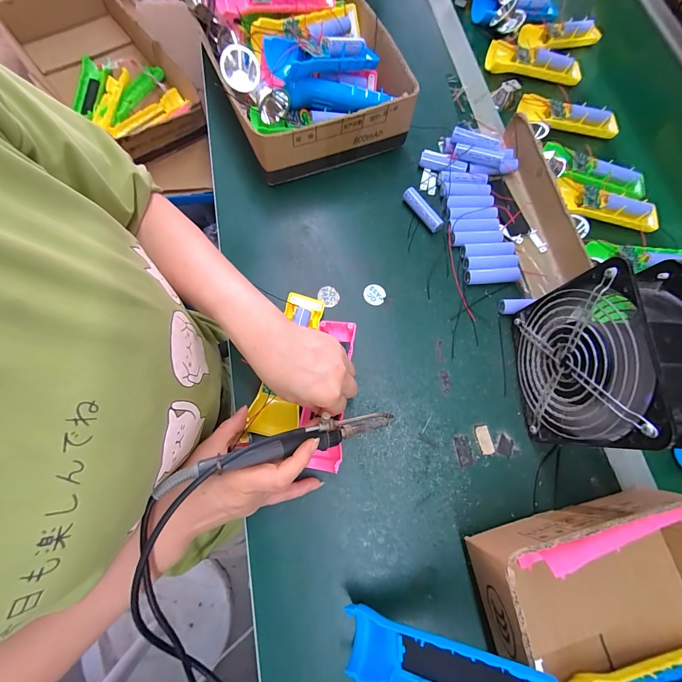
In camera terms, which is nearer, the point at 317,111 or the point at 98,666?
the point at 317,111

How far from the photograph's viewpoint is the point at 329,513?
0.32 m

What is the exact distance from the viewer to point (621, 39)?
708 millimetres

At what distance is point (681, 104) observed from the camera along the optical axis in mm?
660

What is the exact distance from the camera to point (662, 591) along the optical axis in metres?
0.30

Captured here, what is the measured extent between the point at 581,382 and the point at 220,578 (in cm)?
105.2

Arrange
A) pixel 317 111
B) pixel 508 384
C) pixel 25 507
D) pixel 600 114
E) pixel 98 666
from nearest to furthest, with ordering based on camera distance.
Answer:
pixel 25 507
pixel 508 384
pixel 317 111
pixel 600 114
pixel 98 666

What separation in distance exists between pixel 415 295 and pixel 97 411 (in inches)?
12.84

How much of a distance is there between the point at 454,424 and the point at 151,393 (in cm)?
29.3

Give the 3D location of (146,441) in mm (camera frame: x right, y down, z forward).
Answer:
(-123, 63, 198)

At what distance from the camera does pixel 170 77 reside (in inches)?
26.49

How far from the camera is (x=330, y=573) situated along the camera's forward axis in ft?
0.98

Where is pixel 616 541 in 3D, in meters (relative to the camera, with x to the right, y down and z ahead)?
(0.236, 0.172, 0.268)

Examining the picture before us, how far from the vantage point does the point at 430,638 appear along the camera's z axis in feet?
0.79

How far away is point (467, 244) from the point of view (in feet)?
1.31

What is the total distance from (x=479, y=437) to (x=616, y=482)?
0.516ft

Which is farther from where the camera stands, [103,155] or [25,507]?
[103,155]

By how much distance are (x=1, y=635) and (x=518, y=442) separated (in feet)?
1.34

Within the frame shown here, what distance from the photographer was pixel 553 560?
260 mm

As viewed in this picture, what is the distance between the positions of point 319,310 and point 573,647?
1.300ft

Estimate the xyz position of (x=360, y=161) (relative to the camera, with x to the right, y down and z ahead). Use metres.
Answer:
(0.027, -0.254, 0.441)

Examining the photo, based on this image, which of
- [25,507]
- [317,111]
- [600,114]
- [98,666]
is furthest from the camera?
[98,666]

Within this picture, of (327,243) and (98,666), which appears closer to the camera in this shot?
(327,243)
